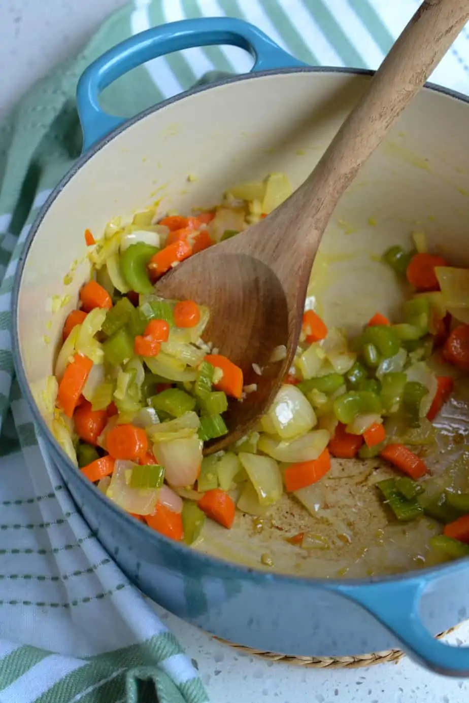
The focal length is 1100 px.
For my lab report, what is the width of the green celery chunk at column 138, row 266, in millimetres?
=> The span of the green celery chunk at column 138, row 266 from edge to edge is 14 millimetres.
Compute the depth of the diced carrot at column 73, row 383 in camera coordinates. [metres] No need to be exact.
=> The distance from the camera to the diced carrot at column 73, row 383 is 0.52 metres.
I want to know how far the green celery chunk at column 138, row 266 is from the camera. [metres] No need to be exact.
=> From the lens, the green celery chunk at column 138, row 266 is about 0.57 metres away.
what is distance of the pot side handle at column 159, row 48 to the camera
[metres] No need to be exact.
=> The distance from the camera to the pot side handle at column 159, row 48 is 0.54 metres.
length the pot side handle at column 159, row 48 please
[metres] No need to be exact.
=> Taking its longest dimension, the pot side handle at column 159, row 48 measures about 0.09 metres.
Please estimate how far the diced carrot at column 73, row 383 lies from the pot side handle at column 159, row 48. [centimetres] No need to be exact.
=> The distance of the diced carrot at column 73, row 383 from the pot side handle at column 159, row 48 is about 17 centimetres.
